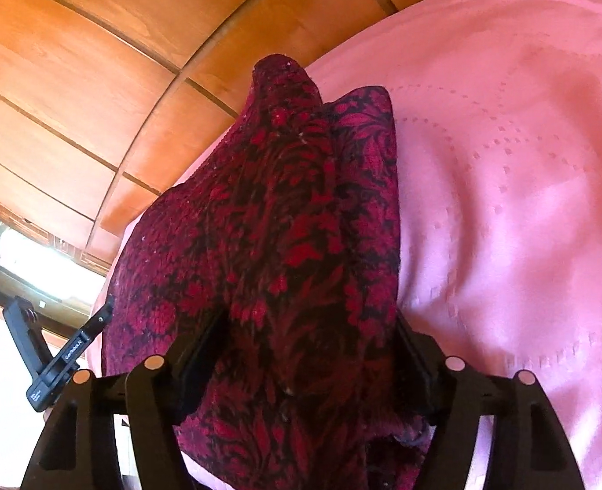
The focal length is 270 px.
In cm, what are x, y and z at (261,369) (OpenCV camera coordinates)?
(-1.4, 4.4, 8.7)

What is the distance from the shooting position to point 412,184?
0.141 metres

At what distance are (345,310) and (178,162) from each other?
2.452 ft

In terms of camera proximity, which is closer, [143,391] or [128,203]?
[143,391]

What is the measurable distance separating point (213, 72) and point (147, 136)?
0.907ft

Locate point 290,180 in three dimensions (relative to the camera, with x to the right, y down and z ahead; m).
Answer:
(-0.004, -0.027, 0.109)

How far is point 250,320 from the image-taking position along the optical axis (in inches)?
3.77

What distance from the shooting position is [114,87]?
17.82 inches

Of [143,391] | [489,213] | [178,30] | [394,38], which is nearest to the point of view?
[143,391]

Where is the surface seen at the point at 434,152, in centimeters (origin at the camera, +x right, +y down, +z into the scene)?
(7.8, -5.4, 13.8)

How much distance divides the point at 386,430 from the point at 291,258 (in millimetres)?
72

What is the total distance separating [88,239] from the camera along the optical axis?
1040 millimetres

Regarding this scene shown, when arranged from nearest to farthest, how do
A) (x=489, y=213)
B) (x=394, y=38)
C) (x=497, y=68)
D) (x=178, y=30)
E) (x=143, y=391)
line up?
(x=143, y=391) → (x=489, y=213) → (x=497, y=68) → (x=394, y=38) → (x=178, y=30)

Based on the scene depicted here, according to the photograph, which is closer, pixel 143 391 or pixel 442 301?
pixel 143 391

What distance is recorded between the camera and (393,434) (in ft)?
0.258

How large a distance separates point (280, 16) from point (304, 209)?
1.564ft

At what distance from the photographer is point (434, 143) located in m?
0.140

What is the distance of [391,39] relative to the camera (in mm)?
245

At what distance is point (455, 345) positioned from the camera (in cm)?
9.0

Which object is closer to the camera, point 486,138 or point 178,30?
point 486,138

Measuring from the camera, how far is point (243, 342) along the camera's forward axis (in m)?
0.097

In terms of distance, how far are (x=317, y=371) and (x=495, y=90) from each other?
7.35 inches

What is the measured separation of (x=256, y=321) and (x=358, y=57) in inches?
13.03
